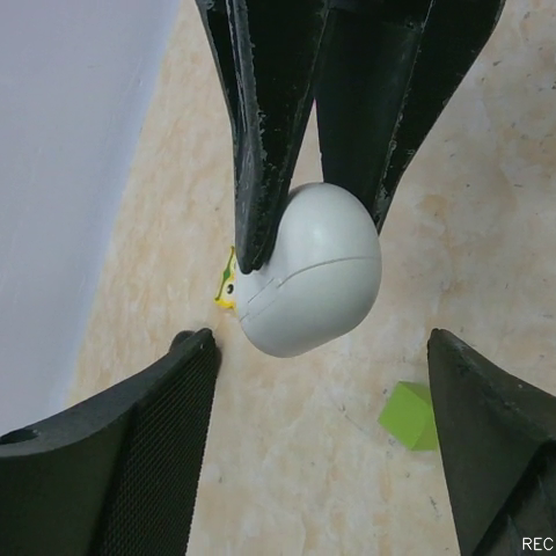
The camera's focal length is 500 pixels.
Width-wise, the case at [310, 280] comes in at 27 mm.
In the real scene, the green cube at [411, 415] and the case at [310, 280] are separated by 156 mm, point to point.
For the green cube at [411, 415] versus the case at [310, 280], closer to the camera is the case.
